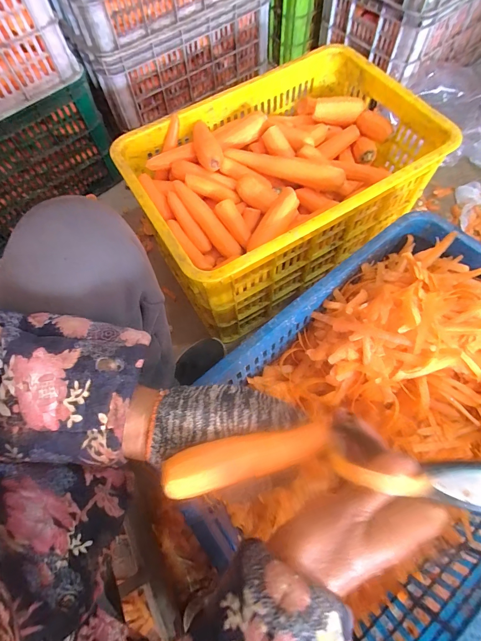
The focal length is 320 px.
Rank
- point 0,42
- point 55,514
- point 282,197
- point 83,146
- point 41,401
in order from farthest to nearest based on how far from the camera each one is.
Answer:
point 83,146, point 0,42, point 282,197, point 55,514, point 41,401

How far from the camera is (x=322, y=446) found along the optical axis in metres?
0.239

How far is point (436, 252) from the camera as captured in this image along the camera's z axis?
426 mm

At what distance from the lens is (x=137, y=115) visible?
34.08 inches

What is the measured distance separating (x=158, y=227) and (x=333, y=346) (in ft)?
1.027

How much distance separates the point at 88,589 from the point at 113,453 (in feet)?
0.367

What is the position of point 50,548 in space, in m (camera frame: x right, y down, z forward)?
(-0.160, 0.192, 0.269)

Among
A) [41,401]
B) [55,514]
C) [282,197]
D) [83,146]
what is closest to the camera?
[41,401]

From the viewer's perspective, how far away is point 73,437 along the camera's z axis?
25.1 cm

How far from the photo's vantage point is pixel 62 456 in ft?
0.850

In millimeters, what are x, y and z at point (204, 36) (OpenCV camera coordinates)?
(-88, -700, 785)

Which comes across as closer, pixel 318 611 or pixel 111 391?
pixel 318 611

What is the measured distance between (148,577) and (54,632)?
0.362 m

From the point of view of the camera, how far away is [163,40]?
0.748 metres

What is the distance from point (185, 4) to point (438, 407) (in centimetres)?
98.3

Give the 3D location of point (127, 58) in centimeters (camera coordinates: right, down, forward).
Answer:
(-25.7, -59.5, 72.4)

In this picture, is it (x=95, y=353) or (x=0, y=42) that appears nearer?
(x=95, y=353)

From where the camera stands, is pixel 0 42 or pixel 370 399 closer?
pixel 370 399

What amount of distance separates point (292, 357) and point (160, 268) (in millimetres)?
435

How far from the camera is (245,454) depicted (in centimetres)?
22.7

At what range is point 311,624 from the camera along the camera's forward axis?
17.7cm

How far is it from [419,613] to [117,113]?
3.756 ft

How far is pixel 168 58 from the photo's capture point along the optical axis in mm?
786
